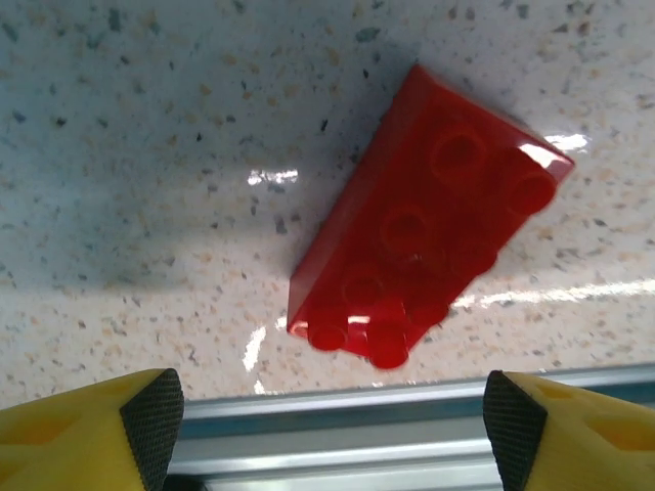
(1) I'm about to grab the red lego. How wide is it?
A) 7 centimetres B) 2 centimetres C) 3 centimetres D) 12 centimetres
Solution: C) 3 centimetres
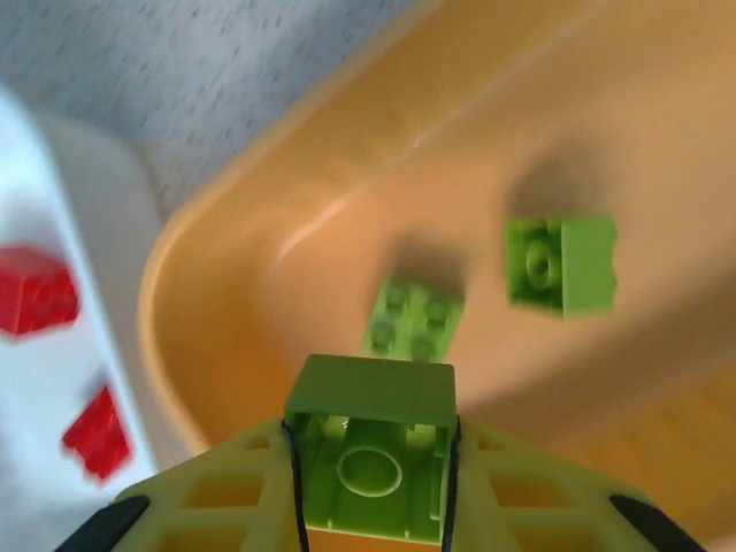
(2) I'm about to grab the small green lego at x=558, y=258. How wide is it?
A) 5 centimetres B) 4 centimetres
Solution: B) 4 centimetres
